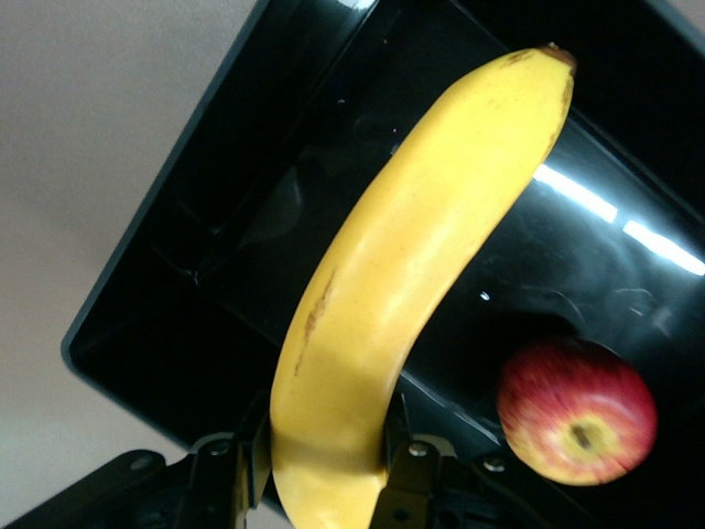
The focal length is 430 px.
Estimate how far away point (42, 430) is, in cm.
34.2
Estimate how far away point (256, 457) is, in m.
0.12
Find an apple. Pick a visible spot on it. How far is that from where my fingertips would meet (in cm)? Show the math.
Where the fingertips would meet: at (329, 430), depth ≈ 16.4 cm
Apple: at (576, 408), depth ≈ 20.4 cm
Forward = object depth - fingertip depth = 20.4 - 16.4 = 4.0 cm
Right of the fingertips ≈ 11.6 cm
Down from the fingertips ≈ 0.5 cm
Total distance = sqrt(forward^2 + right^2 + down^2) = sqrt(4.0^2 + 11.6^2 + 0.5^2) = 12.3 cm
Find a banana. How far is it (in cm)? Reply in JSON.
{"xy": [468, 159], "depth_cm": 11.4}
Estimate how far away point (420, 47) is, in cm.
22.2
